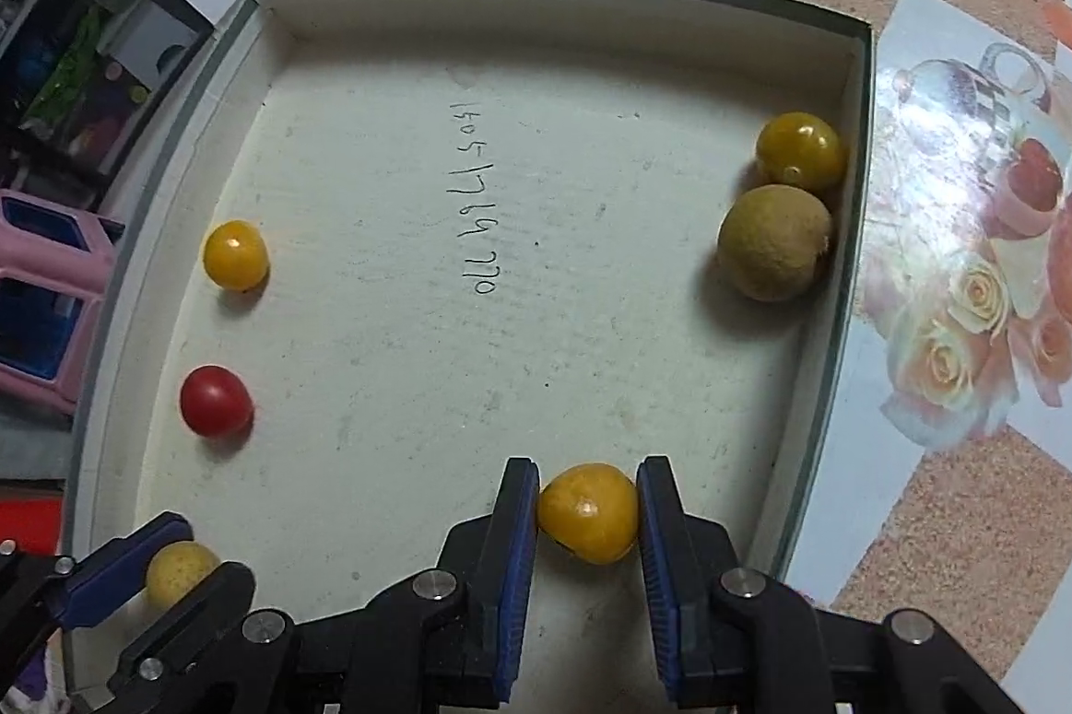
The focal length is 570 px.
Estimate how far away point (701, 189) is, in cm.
14.4
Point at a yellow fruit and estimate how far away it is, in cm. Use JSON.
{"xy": [589, 505], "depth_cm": 10.7}
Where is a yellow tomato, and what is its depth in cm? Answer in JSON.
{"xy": [236, 260], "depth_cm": 14.7}
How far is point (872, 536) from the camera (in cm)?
12.2
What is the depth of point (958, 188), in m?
0.135
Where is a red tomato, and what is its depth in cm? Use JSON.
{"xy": [216, 405], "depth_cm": 13.9}
